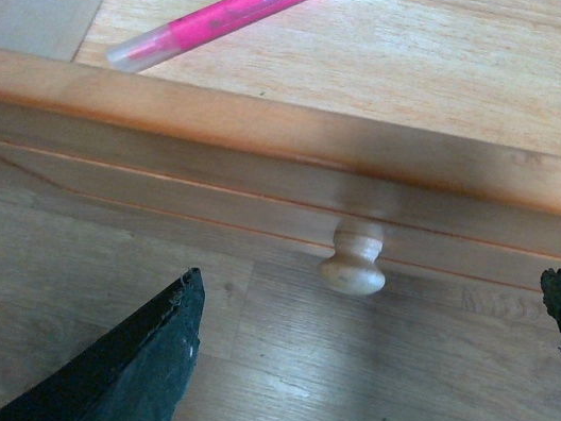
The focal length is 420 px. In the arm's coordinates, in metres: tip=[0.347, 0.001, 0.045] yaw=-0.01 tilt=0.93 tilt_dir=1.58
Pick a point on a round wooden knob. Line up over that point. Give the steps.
Round wooden knob: pixel (353, 259)
Where the gripper would land: (346, 347)
Gap right in the picture ≈ -0.003 m
Gap up in the picture ≈ 0.015 m
Picture right, in the arm's axes = (cos(yaw), sin(yaw)) = (cos(-0.01), sin(-0.01)) = (1.000, -0.010)
Picture up, in the arm's axes = (-sin(yaw), cos(yaw)) = (0.010, 1.000)
Move = gap right × picture right + gap up × picture up = -0.003 × (1.000, -0.010) + 0.015 × (0.010, 1.000) = (-0.003, 0.015) m
Goal = tip + move = (0.347, 0.001) + (-0.003, 0.015) = (0.344, 0.016) m
Length of the move = √((-0.003)² + 0.015²) = 0.015 m
Lined up already (within 0.02 m)? 0.015 < 0.02, so yes
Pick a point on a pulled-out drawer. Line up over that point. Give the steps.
Pulled-out drawer: pixel (440, 168)
Where the gripper would land: (346, 347)
Gap right in the picture ≈ 0.014 m
Gap up in the picture ≈ 0.019 m
Picture right, in the arm's axes = (cos(yaw), sin(yaw)) = (cos(-0.01), sin(-0.01)) = (1.000, -0.010)
Picture up, in the arm's axes = (-sin(yaw), cos(yaw)) = (0.010, 1.000)
Move = gap right × picture right + gap up × picture up = 0.014 × (1.000, -0.010) + 0.019 × (0.010, 1.000) = (0.014, 0.019) m
Goal = tip + move = (0.347, 0.001) + (0.014, 0.019) = (0.361, 0.020) m
Length of the move = √(0.014² + 0.019²) = 0.024 m
Lined up already (within 0.02 m)? 0.024 ≥ 0.02, so no
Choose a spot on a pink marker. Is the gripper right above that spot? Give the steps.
Pink marker: pixel (222, 14)
Where the gripper would land: (346, 347)
Gap right in the picture ≈ -0.069 m
Gap up in the picture ≈ 0.148 m
Picture right, in the arm's axes = (cos(yaw), sin(yaw)) = (cos(-0.01), sin(-0.01)) = (1.000, -0.010)
Picture up, in the arm's axes = (-sin(yaw), cos(yaw)) = (0.010, 1.000)
Move = gap right × picture right + gap up × picture up = -0.069 × (1.000, -0.010) + 0.148 × (0.010, 1.000) = (-0.068, 0.149) m
Goal = tip + move = (0.347, 0.001) + (-0.068, 0.149) = (0.279, 0.150) m
Length of the move = √((-0.068)² + 0.149²) = 0.164 m
Lined up (within 0.02 m)? 0.164 ≥ 0.02, so no
